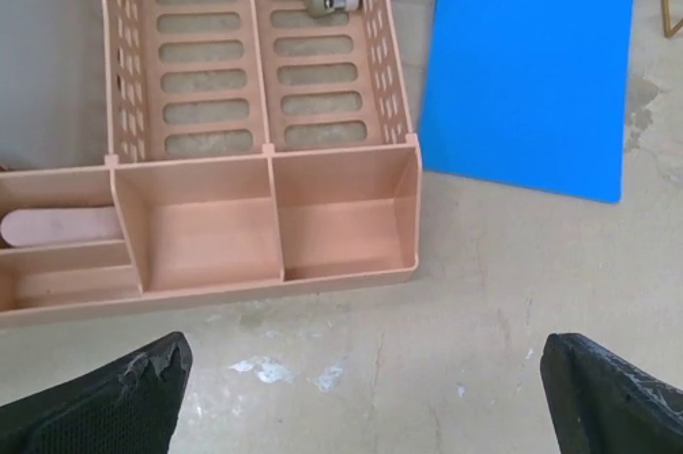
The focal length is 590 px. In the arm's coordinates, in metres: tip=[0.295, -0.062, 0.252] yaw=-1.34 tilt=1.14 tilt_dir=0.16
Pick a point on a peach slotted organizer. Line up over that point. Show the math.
Peach slotted organizer: at (257, 174)
Spot straight below the gripper: (336, 398)
Gap right in the image ~ -0.052 m
Gap up in the image ~ 0.119 m
Image right, in the arm's axes = (cos(yaw), sin(yaw)) = (cos(-1.34), sin(-1.34)) = (0.229, -0.973)
Image up, in the arm's axes = (-sin(yaw), cos(yaw)) = (0.973, 0.229)
Move = gap right * image right + gap up * image up = -0.052 * (0.229, -0.973) + 0.119 * (0.973, 0.229) = (0.104, 0.078) m
Target = tip + move = (0.295, -0.062) + (0.104, 0.078) = (0.399, 0.016) m
Length of the move = sqrt(0.104**2 + 0.078**2) = 0.130 m
Lined up already (within 0.02 m)? 0.130 >= 0.02, so no
